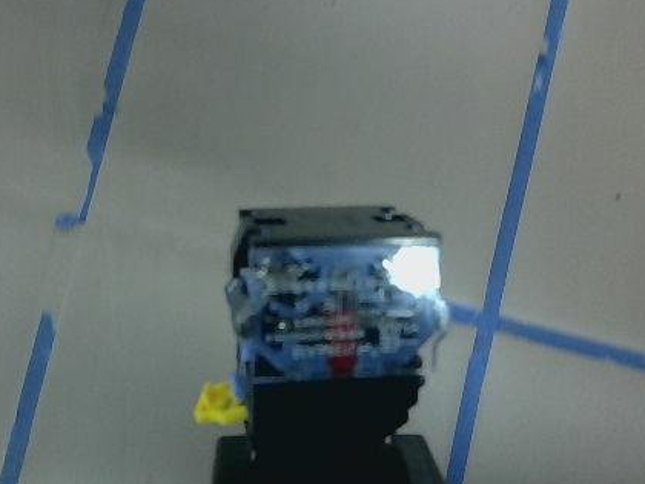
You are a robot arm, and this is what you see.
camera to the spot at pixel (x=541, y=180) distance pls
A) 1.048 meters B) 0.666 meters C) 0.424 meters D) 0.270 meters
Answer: C) 0.424 meters
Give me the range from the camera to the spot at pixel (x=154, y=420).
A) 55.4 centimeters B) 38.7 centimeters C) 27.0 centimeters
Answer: B) 38.7 centimeters
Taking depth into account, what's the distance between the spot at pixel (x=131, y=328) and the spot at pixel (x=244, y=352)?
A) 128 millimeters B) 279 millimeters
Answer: B) 279 millimeters
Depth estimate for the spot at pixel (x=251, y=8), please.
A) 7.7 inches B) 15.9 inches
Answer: B) 15.9 inches
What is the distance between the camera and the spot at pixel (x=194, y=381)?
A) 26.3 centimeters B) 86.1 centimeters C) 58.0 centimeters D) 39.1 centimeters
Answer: D) 39.1 centimeters
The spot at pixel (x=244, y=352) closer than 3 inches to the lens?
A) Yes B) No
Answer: B) No
